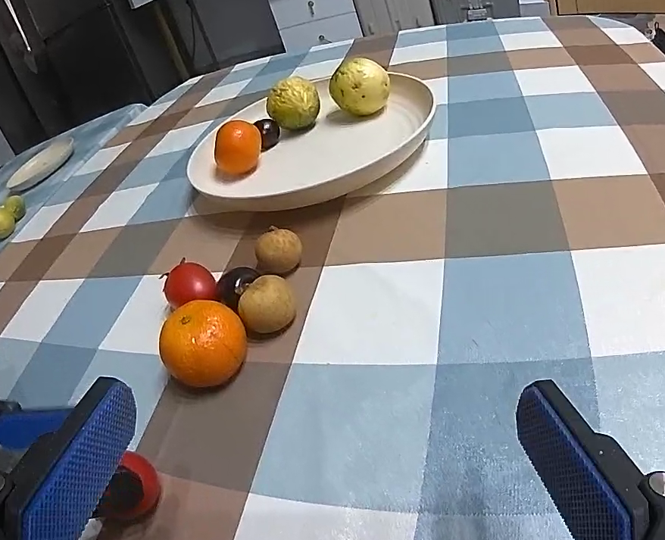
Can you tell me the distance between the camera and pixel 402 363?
194mm

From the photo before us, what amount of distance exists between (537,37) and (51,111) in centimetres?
268.5

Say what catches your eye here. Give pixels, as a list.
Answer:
- plate (380, 150)

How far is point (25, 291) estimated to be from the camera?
1.118 feet

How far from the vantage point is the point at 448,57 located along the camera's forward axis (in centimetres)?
45.4

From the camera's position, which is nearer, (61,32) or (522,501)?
(522,501)

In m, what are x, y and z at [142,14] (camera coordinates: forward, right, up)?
(1.888, -0.932, 1.248)

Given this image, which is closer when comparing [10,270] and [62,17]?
[10,270]

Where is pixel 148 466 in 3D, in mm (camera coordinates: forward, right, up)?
(167, -74, -80)

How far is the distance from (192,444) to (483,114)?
0.306 m

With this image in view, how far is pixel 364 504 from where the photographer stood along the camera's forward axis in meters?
0.152

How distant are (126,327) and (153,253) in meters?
0.074

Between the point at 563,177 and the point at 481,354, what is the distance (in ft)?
0.452

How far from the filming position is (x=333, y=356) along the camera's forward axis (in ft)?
0.682

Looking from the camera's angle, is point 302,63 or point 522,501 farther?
point 302,63

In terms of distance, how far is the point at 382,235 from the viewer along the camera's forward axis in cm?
26.2

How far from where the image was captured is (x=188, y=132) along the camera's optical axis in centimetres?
49.5

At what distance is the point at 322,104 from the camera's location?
41.0cm
